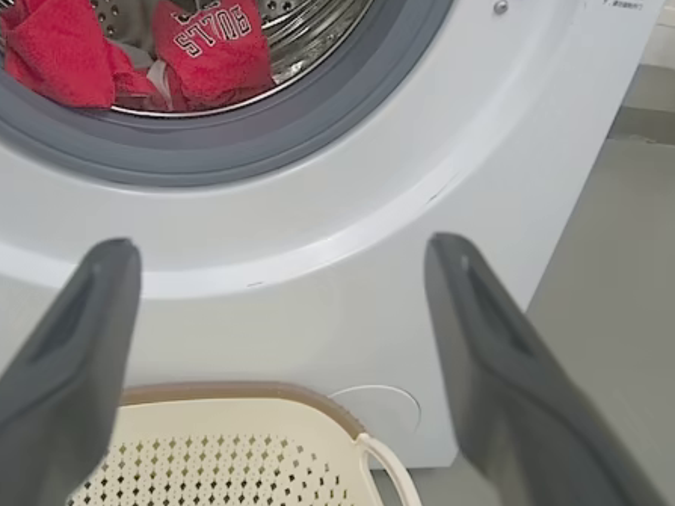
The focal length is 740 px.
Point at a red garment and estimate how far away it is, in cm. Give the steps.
Location: (215, 55)
Endpoints: (162, 59), (264, 42)
Span in the image = √((264 - 162)² + (59 - 42)²) = 103 px
True span ≈ 7.1 cm
Depth = focal length × true span / span in the image = 740 × 7.1 / 103 = 51.0 cm
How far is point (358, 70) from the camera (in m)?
0.46
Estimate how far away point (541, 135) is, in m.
0.48
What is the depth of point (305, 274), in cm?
51.7
